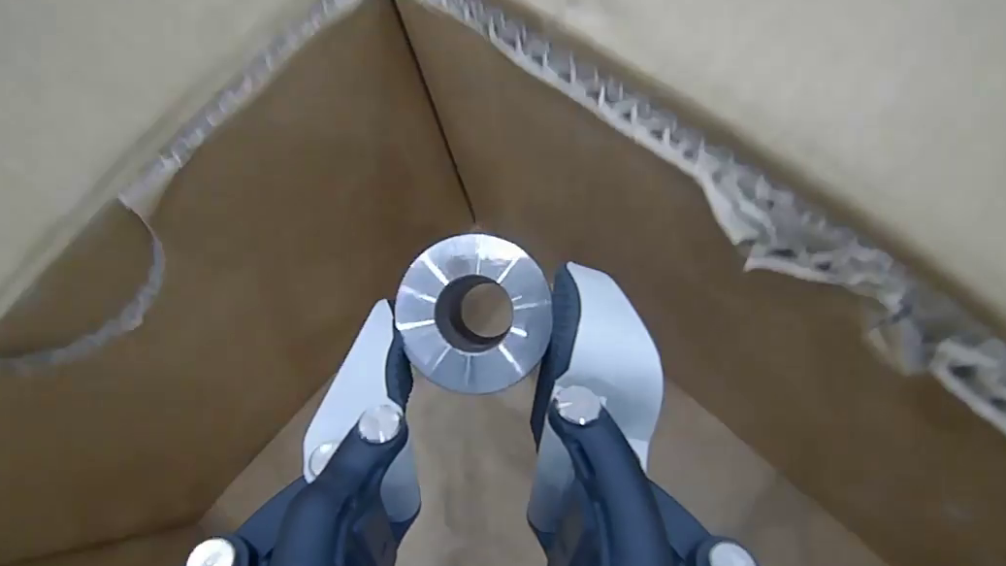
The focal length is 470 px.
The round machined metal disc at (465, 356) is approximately 1.4in in width.
